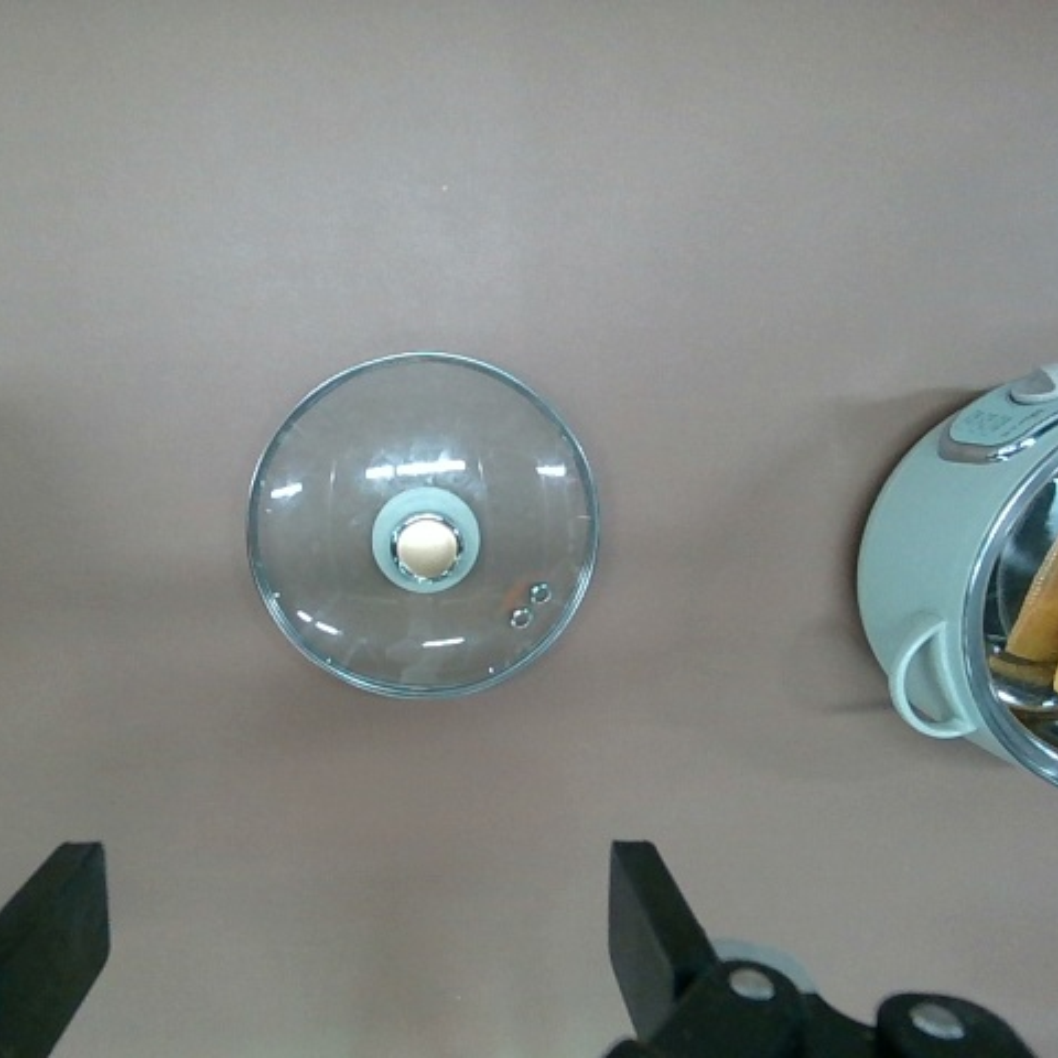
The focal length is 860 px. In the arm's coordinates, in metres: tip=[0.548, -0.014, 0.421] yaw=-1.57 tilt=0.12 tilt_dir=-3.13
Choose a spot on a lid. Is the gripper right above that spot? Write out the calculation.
Lid: at (426, 530)
Spot straight below the gripper: (396, 506)
Offset right in the image ≈ 0.018 m
Offset up in the image ≈ -0.012 m
Image right, in the arm's axes = (cos(yaw), sin(yaw)) = (cos(-1.57), sin(-1.57)) = (0.001, -1.000)
Image up, in the arm's axes = (-sin(yaw), cos(yaw)) = (1.000, 0.001)
Move = offset right × image right + offset up × image up = 0.018 × (0.001, -1.000) + (-0.012) × (1.000, 0.001) = (-0.012, -0.018) m
Goal = tip + move = (0.548, -0.014) + (-0.012, -0.018) = (0.536, -0.032) m
Length of the move = √((-0.012)² + (-0.018)²) = 0.022 m
Lined up (within 0.02 m)? 0.022 ≥ 0.02, so no
